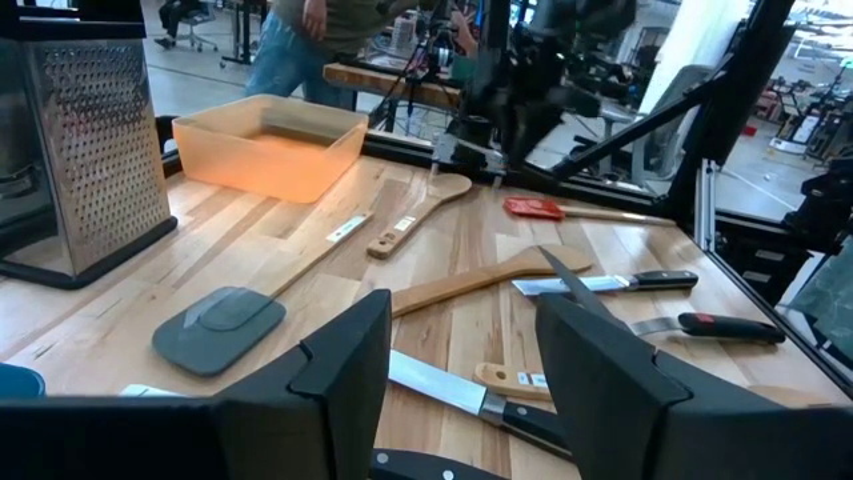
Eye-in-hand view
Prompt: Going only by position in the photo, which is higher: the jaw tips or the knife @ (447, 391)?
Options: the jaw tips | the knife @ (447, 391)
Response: the jaw tips

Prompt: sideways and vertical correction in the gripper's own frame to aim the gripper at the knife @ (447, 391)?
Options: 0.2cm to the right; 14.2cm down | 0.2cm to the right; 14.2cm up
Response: 0.2cm to the right; 14.2cm down

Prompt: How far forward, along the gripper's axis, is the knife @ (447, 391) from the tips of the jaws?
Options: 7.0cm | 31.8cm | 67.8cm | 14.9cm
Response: 14.9cm

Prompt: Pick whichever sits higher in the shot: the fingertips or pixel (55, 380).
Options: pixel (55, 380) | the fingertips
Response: the fingertips

